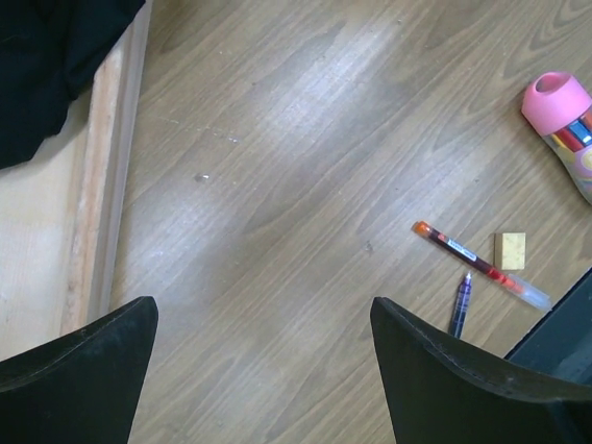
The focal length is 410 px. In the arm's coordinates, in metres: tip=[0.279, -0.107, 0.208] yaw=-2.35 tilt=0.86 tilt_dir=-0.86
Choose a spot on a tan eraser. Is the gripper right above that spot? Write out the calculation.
Tan eraser: at (510, 244)
Spot straight below the gripper: (249, 274)
Gap right in the picture ≈ 0.226 m
Gap up in the picture ≈ 0.025 m
Picture right, in the arm's axes = (cos(yaw), sin(yaw)) = (cos(-2.35), sin(-2.35)) = (-0.703, -0.711)
Picture up, in the arm's axes = (-sin(yaw), cos(yaw)) = (0.711, -0.703)
Move = gap right * picture right + gap up * picture up = 0.226 * (-0.703, -0.711) + 0.025 * (0.711, -0.703) = (-0.141, -0.178) m
Target = tip + move = (0.279, -0.107) + (-0.141, -0.178) = (0.138, -0.285) m
Distance to move = sqrt((-0.141)^2 + (-0.178)^2) = 0.227 m
Lined up (within 0.02 m)? 0.227 >= 0.02, so no
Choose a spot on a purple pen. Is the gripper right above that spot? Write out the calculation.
Purple pen: at (457, 325)
Spot straight below the gripper: (249, 274)
Gap right in the picture ≈ 0.181 m
Gap up in the picture ≈ -0.046 m
Picture right, in the arm's axes = (cos(yaw), sin(yaw)) = (cos(-2.35), sin(-2.35)) = (-0.703, -0.711)
Picture up, in the arm's axes = (-sin(yaw), cos(yaw)) = (0.711, -0.703)
Move = gap right * picture right + gap up * picture up = 0.181 * (-0.703, -0.711) + (-0.046) * (0.711, -0.703) = (-0.160, -0.096) m
Target = tip + move = (0.279, -0.107) + (-0.160, -0.096) = (0.119, -0.203) m
Distance to move = sqrt((-0.160)^2 + (-0.096)^2) = 0.187 m
Lined up (within 0.02 m)? 0.187 >= 0.02, so no
